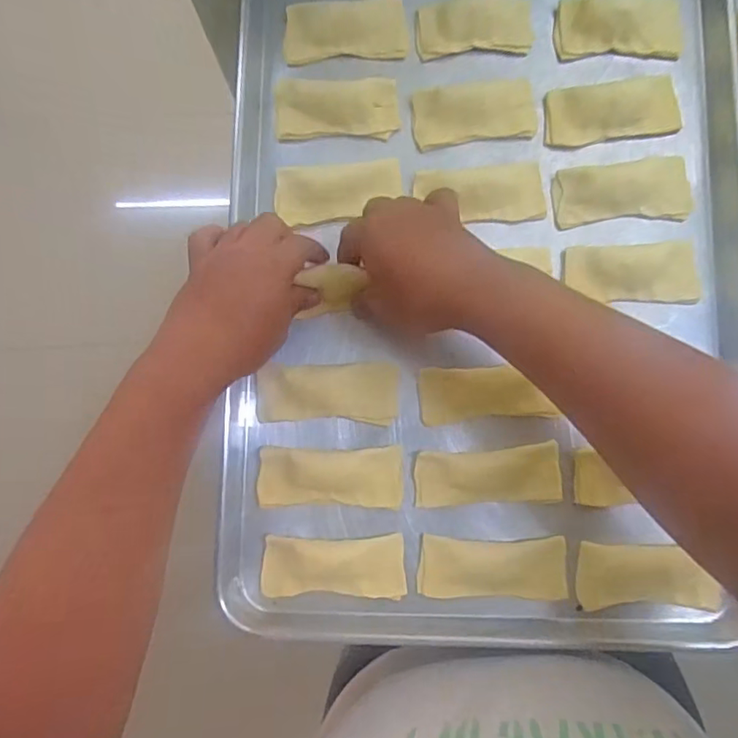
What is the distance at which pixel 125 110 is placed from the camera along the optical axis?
2.267m

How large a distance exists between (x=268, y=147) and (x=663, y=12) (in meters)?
0.352

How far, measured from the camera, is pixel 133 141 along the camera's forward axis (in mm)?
2289

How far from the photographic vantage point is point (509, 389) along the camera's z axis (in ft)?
1.337

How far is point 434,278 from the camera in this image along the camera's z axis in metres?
0.340

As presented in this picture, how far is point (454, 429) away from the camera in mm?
446

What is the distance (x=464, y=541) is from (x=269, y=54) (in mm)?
438

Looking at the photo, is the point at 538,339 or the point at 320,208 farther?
the point at 320,208

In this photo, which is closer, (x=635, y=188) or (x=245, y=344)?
(x=245, y=344)

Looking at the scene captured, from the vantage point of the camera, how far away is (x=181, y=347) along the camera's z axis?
343 mm

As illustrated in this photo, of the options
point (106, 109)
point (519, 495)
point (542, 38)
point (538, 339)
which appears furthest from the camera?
point (106, 109)

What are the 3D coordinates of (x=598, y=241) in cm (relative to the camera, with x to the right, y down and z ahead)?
(19.1, -10.6, 46.0)

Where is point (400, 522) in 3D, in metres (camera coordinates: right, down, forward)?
(0.025, 0.120, 0.432)

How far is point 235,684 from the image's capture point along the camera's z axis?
643 mm

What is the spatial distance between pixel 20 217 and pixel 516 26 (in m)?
2.143

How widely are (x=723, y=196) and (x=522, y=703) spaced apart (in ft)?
1.347

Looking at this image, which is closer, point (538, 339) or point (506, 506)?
point (538, 339)

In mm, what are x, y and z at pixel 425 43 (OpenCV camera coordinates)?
(49, -282, 474)

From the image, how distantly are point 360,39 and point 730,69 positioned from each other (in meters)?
0.304

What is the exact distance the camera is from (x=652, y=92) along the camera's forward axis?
18.14 inches

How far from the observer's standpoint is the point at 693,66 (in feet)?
1.522

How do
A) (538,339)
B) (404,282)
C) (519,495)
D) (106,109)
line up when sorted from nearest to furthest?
(538,339) < (404,282) < (519,495) < (106,109)

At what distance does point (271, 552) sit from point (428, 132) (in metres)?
0.364
